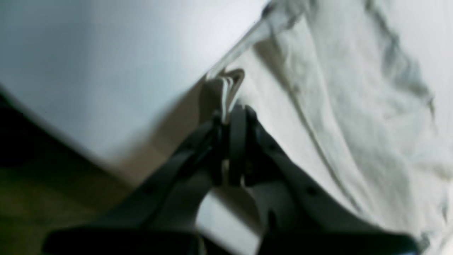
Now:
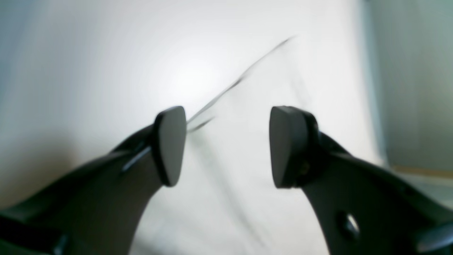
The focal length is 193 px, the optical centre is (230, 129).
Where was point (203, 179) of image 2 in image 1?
[313, 108]
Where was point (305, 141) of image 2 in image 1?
on the gripper
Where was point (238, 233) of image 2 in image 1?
[348, 179]
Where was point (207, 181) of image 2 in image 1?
[317, 112]
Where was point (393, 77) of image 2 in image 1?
out of view
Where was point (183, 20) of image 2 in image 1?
out of view
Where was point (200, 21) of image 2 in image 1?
out of view
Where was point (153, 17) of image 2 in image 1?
out of view
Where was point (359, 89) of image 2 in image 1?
out of view
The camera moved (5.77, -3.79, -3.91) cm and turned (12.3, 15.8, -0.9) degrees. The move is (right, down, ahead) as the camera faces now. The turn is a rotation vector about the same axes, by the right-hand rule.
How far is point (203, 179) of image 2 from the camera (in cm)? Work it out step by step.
In image 1: (313, 108)
Lens distortion: small
Without the rotation = (313, 108) rotated by (-12.3, -15.8, 0.9) degrees = (255, 151)
Parallax in x = 255 - 203 = 52 px
Pixels from centre = 255 - 230 = 25 px
Depth = (focal length * move right - pixels from centre * move ahead) / parallax = (193 * 5.77 - 25 * (-3.91)) / 52 = (1113.61 - (-97.75)) / 52 = 1211.36 / 52 = 23.3 cm
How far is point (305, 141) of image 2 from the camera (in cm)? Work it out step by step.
In image 1: it moves with the camera, so can't triangulate
Depth by eye: about 7.9 cm
